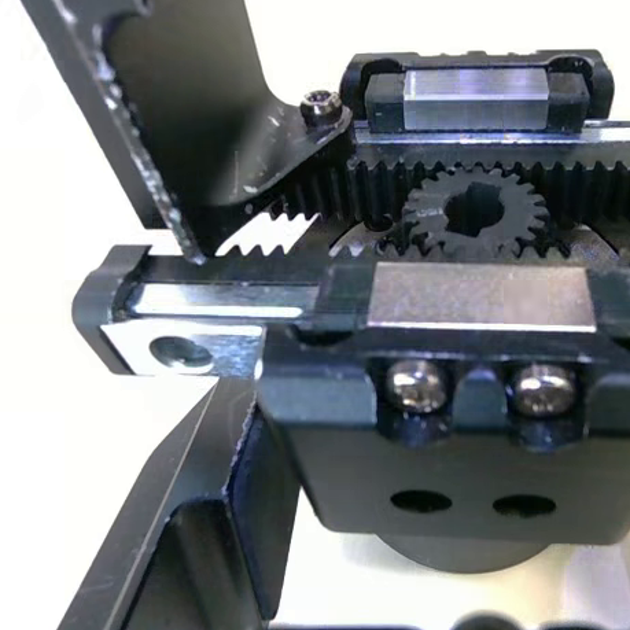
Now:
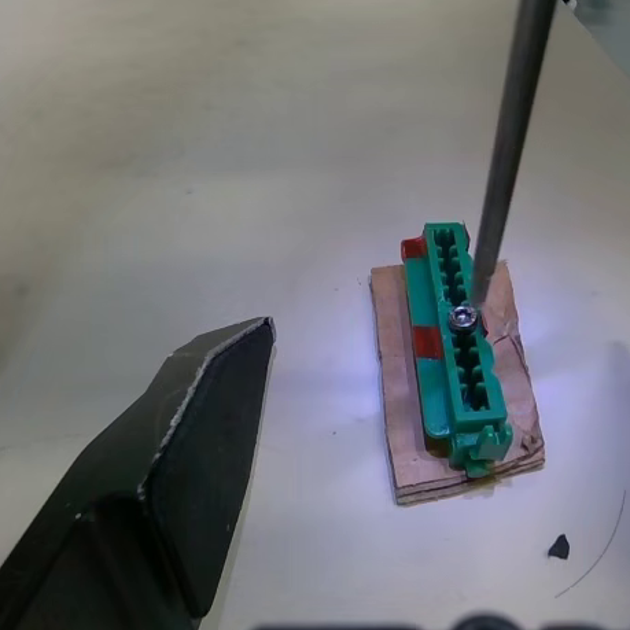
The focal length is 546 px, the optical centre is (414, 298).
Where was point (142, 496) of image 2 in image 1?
on the gripper
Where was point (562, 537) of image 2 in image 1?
out of view
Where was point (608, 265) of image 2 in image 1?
out of view
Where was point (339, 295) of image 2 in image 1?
out of view
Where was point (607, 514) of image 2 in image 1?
out of view
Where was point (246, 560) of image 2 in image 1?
out of view
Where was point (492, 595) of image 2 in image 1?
out of view
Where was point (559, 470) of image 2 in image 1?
out of view
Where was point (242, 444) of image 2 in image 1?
on the gripper
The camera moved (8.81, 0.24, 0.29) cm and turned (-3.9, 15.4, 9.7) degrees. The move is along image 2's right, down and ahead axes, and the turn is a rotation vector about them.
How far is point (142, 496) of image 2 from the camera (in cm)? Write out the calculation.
Same point in image 1: it moves with the camera, so can't triangulate
Depth by eye ≈ 5.6 cm
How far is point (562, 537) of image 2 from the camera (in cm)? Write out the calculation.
Same point in image 1: out of view, so can't triangulate
Depth by eye ≈ 8.4 cm
